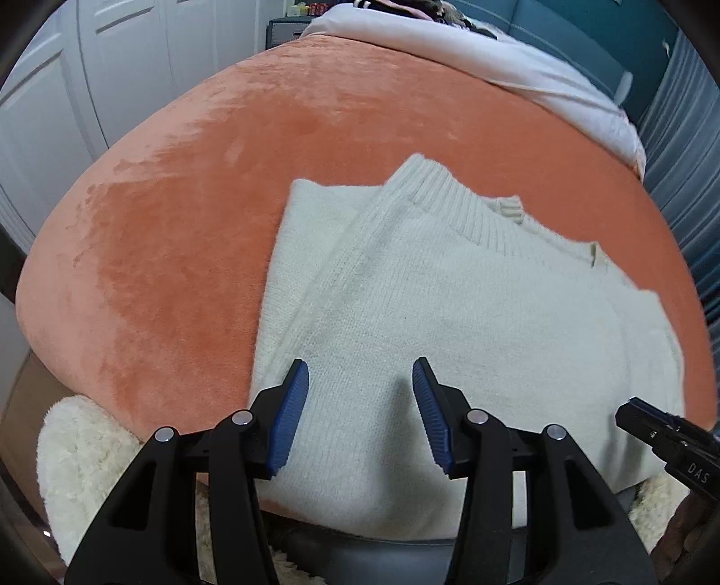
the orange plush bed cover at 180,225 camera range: 0.156 m
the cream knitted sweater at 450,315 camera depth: 0.150 m
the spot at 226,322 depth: 0.132 m
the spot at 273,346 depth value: 0.122 m
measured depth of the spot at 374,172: 0.218 m
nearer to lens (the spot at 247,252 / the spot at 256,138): the spot at 247,252
